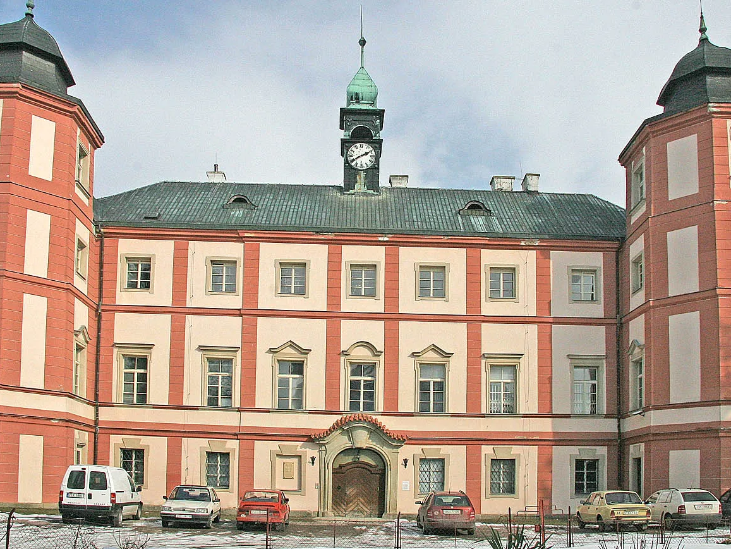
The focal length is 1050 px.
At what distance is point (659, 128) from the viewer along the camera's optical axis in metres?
36.0

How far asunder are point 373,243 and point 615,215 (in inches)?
408

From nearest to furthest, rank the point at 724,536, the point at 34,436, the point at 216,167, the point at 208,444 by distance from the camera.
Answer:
1. the point at 724,536
2. the point at 34,436
3. the point at 208,444
4. the point at 216,167

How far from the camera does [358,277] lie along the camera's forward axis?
41.1 meters

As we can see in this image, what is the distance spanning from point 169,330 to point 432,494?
1310cm

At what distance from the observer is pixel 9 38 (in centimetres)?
3557

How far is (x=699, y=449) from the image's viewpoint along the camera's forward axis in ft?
110

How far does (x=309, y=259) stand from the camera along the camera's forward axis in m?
40.8

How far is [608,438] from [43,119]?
2343cm

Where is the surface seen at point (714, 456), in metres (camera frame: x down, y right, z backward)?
(5.66, 10.84, -32.82)

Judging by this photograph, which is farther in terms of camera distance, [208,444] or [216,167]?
[216,167]

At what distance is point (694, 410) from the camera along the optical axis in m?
33.7

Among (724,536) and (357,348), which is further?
(357,348)

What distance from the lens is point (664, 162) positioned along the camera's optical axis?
3589 cm

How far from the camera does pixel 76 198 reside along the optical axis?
120 ft

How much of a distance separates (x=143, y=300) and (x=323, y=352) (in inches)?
281

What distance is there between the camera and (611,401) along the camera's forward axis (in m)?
40.1

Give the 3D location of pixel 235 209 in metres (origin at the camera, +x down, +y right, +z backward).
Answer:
(-2.64, -5.22, -42.39)

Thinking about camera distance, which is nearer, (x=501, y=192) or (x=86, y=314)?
(x=86, y=314)

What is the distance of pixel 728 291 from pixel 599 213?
34.5 ft

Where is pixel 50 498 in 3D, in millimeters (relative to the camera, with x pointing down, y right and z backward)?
(7034, -9930, -33172)

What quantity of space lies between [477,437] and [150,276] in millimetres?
13878

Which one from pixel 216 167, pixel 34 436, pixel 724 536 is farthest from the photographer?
pixel 216 167
